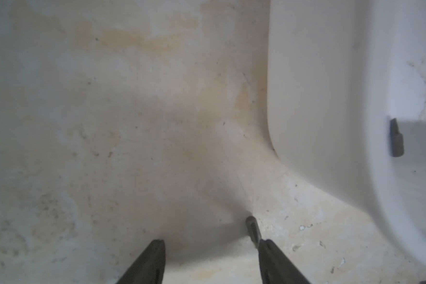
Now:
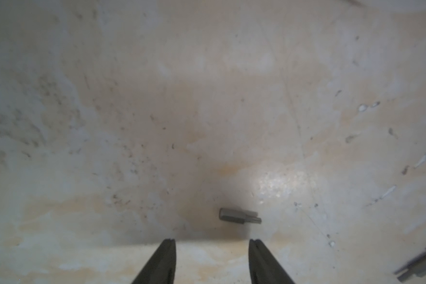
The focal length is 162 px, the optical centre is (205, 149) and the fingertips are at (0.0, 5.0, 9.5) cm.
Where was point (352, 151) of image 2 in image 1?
[297, 257]
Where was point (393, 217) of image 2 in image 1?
out of view
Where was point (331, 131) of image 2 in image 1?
[283, 243]
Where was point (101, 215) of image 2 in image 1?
out of view
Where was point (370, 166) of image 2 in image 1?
[310, 268]
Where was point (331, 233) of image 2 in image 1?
out of view
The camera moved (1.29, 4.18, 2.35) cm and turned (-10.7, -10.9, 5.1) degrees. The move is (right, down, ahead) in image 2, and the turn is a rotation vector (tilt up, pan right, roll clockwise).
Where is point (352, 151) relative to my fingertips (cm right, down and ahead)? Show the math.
Same point in image 1: (297, 257)
Lens distortion: small, but non-square pixels can throw off triangulation
Estimated depth ≈ 8.5 cm
Right of the camera = (x − centre x) × depth ÷ focal length = (352 − 205) × 8.5 ÷ 162 = 7.7 cm
Down from the camera = (y − centre y) × depth ÷ focal length = (151 − 149) × 8.5 ÷ 162 = 0.1 cm
Offset = (right, down, depth) − fingertips = (7.7, 0.1, 8.5) − (0.0, 5.0, 9.5) = (7.7, -4.9, -1.0) cm
Would the fingertips close on that exact spot? no
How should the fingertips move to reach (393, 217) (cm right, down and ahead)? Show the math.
Same point in image 1: out of view, so can't triangulate
Estimated depth ≈ 9.7 cm
Right of the camera ≈ 11.2 cm
Down from the camera ≈ 3.8 cm
Offset = (right, down, depth) − fingertips = (11.2, 3.8, 9.7) − (0.0, 5.0, 9.5) = (11.2, -1.2, 0.2) cm
Would the fingertips close on that exact spot? no
